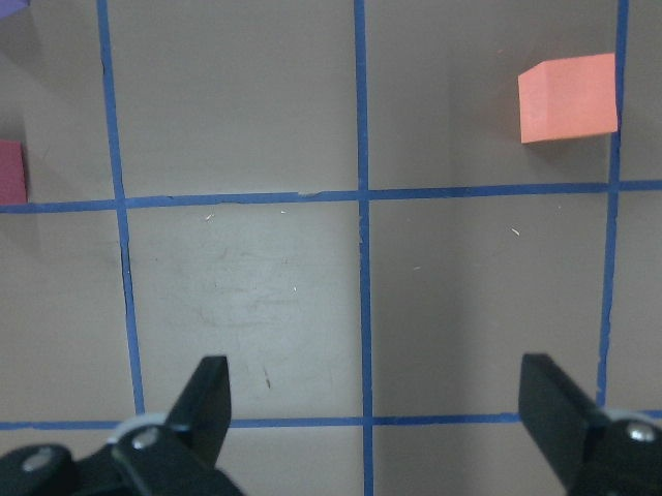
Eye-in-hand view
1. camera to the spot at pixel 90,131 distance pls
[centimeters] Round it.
47 centimeters
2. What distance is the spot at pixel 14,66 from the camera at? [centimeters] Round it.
46 centimeters
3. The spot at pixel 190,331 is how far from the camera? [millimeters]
498 millimeters
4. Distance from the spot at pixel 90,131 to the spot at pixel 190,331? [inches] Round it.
9 inches
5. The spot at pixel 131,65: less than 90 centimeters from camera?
Yes
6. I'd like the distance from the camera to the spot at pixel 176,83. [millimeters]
458 millimeters
